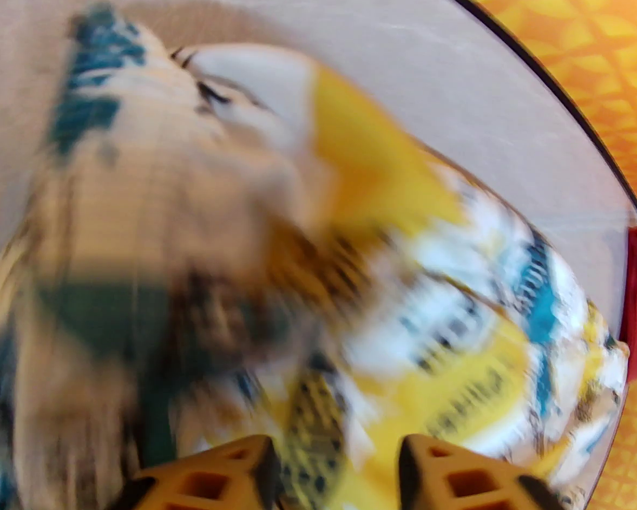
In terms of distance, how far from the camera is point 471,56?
0.537ft

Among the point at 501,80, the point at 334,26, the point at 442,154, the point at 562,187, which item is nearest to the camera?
the point at 334,26

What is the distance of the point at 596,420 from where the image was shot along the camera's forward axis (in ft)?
0.735

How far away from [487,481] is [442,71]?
0.544 ft

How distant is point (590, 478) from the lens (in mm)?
387

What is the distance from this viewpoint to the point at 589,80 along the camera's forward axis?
0.657ft

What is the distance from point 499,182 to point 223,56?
148 mm

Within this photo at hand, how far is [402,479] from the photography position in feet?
0.259

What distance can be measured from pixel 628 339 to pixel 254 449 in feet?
1.589

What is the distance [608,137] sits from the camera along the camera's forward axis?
0.904ft

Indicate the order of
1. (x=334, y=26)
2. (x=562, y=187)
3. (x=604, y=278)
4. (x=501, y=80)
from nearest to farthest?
(x=334, y=26), (x=501, y=80), (x=562, y=187), (x=604, y=278)

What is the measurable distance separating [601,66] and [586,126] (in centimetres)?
10.2

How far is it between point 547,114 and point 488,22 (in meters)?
0.087

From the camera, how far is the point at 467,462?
6.7 centimetres

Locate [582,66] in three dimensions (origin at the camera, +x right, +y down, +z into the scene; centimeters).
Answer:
(20.2, -14.8, 18.8)

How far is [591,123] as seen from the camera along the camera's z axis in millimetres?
264

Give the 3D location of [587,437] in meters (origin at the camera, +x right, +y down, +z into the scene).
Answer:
(0.239, 0.161, 0.218)

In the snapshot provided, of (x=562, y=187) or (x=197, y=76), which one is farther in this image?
(x=562, y=187)

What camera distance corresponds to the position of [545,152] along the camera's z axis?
0.206 metres

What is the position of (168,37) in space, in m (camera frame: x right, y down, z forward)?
(-0.047, -0.067, 0.089)

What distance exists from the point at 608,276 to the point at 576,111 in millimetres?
188

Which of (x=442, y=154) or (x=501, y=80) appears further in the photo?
(x=501, y=80)

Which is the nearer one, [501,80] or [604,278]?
[501,80]
